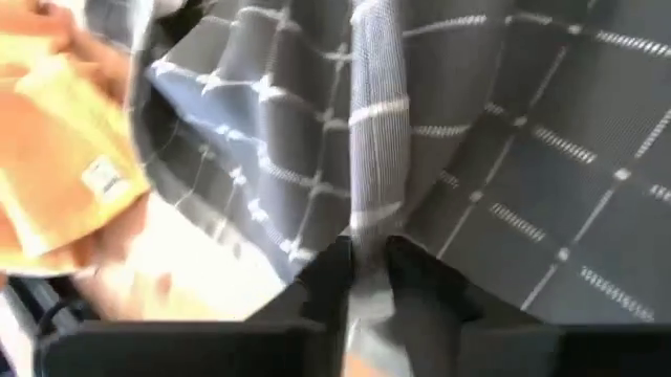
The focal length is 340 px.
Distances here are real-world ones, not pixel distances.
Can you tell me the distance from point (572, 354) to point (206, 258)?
0.227 metres

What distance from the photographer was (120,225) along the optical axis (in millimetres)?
277

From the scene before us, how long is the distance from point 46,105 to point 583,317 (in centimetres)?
36.6

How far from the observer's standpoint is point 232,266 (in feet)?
0.722

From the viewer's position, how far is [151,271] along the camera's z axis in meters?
0.261

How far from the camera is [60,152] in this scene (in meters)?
0.261

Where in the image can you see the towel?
(372,199)

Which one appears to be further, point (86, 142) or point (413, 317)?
point (86, 142)

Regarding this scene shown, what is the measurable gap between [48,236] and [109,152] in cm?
7.4

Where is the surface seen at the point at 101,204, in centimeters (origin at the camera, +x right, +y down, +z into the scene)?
(-18.3, 1.0, 26.0)

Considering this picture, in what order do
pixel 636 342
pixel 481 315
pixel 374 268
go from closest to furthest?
pixel 636 342, pixel 481 315, pixel 374 268

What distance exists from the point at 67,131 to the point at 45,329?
0.179 metres

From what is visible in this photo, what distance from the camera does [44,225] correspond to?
9.71 inches

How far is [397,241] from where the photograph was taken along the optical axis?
0.330 feet

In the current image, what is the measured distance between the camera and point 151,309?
0.261 meters

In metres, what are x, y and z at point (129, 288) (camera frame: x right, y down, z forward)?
(-0.172, 0.080, 0.277)

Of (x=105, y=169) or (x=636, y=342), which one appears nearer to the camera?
(x=636, y=342)

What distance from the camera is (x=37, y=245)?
245 millimetres
